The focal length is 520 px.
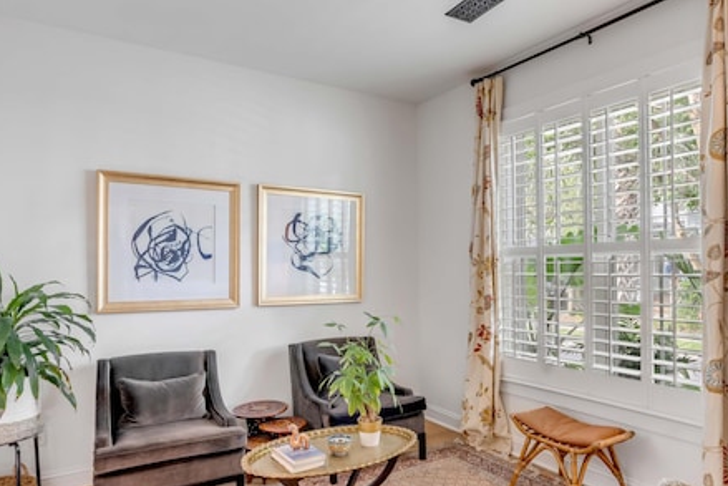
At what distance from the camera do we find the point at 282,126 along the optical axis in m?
4.20

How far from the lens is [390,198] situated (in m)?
4.71

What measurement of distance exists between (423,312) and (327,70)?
87.9 inches

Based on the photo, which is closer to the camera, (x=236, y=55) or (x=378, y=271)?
(x=236, y=55)

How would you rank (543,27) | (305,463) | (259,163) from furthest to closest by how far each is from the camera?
1. (259,163)
2. (543,27)
3. (305,463)

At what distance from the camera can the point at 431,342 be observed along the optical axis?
462 cm

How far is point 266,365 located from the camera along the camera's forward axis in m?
4.01

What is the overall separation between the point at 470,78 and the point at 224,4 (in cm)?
200

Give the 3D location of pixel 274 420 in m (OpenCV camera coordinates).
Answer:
(-0.63, 1.26, 3.68)

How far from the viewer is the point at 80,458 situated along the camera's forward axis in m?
3.35

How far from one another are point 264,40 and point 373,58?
79cm

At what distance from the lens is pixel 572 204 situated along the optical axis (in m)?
3.36

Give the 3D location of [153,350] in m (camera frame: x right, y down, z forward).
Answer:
(-1.43, 0.74, 3.60)

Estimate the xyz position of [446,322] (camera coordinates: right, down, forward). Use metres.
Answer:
(0.72, 0.69, 4.46)

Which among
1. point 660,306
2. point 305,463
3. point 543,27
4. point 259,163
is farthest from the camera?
point 259,163

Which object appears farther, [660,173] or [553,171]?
[553,171]

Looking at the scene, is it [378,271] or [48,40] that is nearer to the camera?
[48,40]

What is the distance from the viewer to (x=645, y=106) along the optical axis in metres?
2.95

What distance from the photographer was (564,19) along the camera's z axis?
10.6 feet

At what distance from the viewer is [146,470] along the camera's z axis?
273 centimetres

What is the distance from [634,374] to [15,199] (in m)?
3.83

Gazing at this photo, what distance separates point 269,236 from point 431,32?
1.87 metres

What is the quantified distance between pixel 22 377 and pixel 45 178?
1.33m
